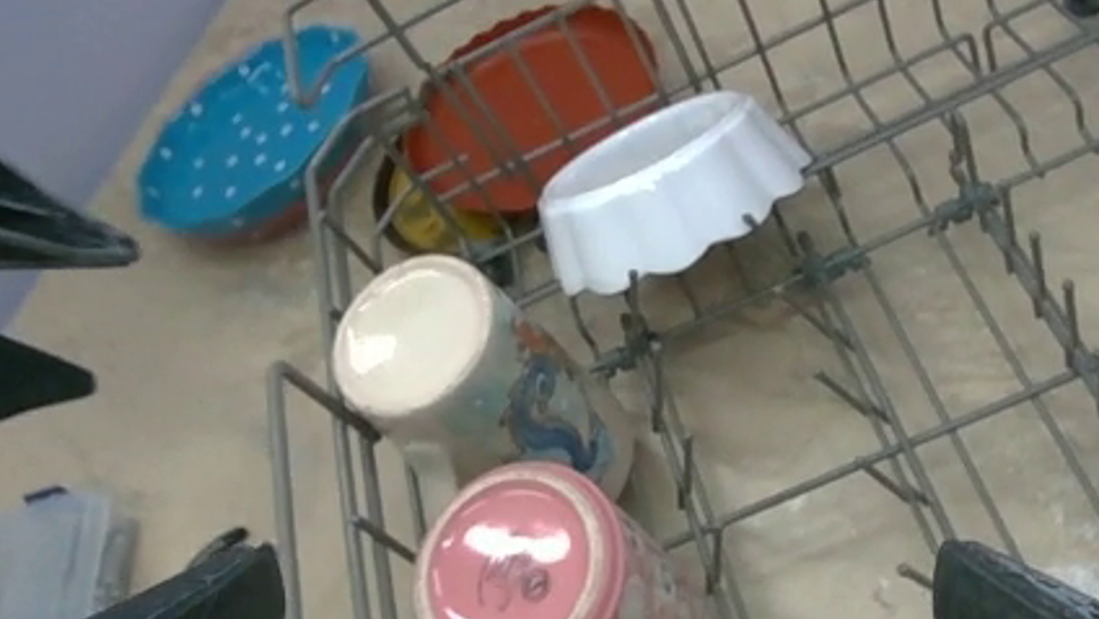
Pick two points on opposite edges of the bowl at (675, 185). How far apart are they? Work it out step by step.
True size ≈ 12.6 cm
Edge pixels: (550, 257), (779, 125)
Apparent size = √((779 - 550)² + (257 - 125)²) = 264 px
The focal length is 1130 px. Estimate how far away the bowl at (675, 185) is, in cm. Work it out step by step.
Distance = focal length × true size / apparent size = 1130 × 12.6 / 264 = 53.9 cm
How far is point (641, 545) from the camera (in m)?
0.426
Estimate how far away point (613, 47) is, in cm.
73.1
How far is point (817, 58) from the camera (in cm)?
70.3
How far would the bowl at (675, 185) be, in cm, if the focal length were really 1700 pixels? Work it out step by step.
Distance = focal length × true size / apparent size = 1700 × 12.6 / 264 = 81.1 cm
